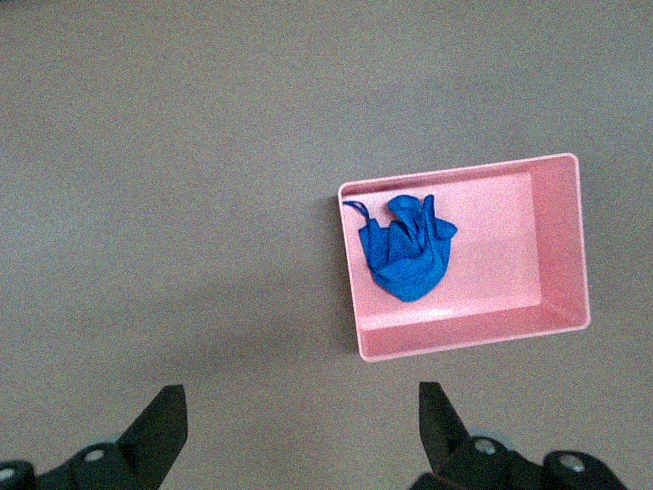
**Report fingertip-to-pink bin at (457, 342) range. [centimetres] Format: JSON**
{"result_cm": 43.7}

